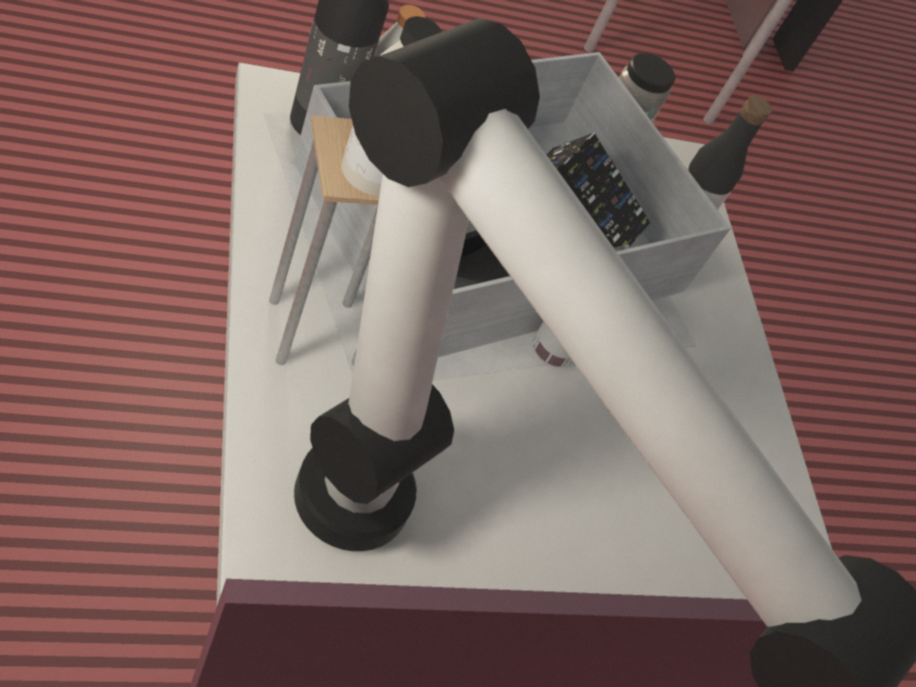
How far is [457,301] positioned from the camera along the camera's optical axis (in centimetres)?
111.0

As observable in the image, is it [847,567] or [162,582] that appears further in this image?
[162,582]

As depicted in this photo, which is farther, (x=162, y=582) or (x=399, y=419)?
(x=162, y=582)

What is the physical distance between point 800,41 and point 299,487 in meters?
2.66

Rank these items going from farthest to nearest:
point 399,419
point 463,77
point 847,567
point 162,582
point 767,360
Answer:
point 162,582
point 767,360
point 399,419
point 847,567
point 463,77

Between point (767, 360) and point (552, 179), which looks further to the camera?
point (767, 360)

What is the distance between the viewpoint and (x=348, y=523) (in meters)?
1.01

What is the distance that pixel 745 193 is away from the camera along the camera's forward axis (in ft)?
9.42

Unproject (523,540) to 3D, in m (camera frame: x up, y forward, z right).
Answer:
(-0.194, 1.093, 0.065)

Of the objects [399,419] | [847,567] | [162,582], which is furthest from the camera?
[162,582]

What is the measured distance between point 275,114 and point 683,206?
1.651 ft

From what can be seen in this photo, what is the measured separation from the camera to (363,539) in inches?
39.72

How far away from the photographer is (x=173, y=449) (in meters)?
1.95

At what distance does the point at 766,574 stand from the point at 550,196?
28.3cm

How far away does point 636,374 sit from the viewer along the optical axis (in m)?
0.71

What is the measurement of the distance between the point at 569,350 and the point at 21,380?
146.9 cm

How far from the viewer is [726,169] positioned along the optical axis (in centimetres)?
129.2

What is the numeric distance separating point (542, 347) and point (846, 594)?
544 millimetres

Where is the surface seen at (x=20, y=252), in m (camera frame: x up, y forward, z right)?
(0.171, 2.092, -0.825)

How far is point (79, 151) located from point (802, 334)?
1.67m

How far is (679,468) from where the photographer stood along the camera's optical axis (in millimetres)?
722

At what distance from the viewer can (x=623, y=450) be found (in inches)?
47.15

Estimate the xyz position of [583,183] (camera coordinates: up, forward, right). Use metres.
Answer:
(0.181, 1.257, 0.142)
